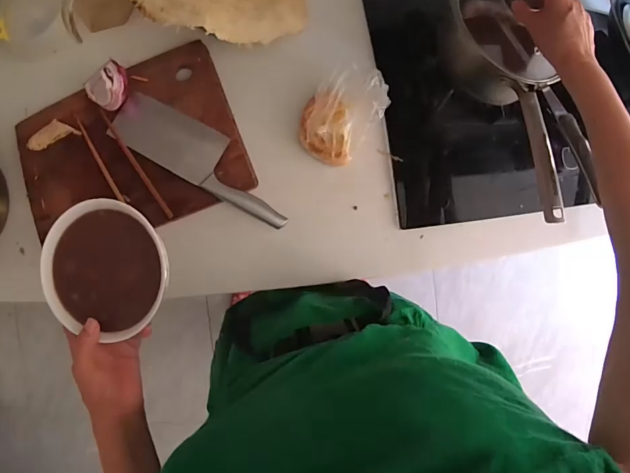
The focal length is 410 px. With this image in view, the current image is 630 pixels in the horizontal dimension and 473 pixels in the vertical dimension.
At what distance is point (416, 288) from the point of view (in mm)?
1433

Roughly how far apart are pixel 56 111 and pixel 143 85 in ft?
0.50

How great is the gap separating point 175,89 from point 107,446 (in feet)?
1.63

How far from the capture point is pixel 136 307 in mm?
372

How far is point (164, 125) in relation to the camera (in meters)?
0.56

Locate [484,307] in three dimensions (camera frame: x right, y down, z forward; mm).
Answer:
(657, 284, 1493)

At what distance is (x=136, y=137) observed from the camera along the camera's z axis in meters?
0.55

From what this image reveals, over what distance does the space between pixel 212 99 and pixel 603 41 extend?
0.76 m

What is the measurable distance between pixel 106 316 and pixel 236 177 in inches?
11.00

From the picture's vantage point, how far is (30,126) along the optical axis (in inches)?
20.73

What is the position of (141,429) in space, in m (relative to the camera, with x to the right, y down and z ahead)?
(-0.179, 0.209, 0.376)

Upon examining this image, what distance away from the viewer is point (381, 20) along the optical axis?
62.3cm

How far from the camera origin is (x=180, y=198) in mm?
562

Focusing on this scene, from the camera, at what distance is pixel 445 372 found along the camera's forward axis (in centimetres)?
24.4

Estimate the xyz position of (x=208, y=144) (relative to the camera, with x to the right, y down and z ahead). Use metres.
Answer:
(-0.152, -0.129, 0.565)

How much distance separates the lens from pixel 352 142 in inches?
23.03
